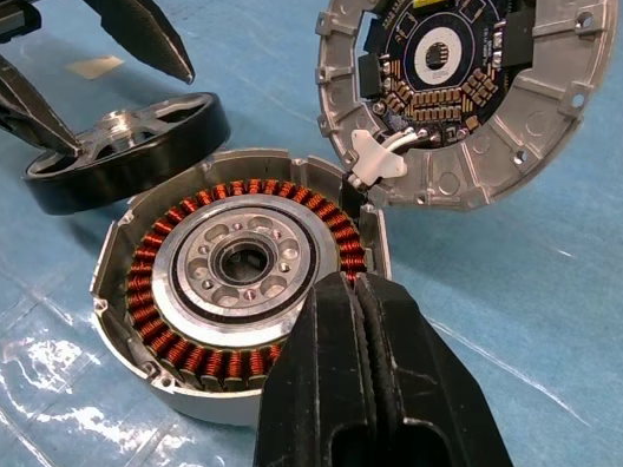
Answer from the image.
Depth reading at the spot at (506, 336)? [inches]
6.6
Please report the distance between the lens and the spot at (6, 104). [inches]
5.8
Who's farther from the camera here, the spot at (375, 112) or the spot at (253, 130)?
spot at (253, 130)
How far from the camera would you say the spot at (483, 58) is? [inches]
5.3
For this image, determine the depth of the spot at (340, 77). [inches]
6.5
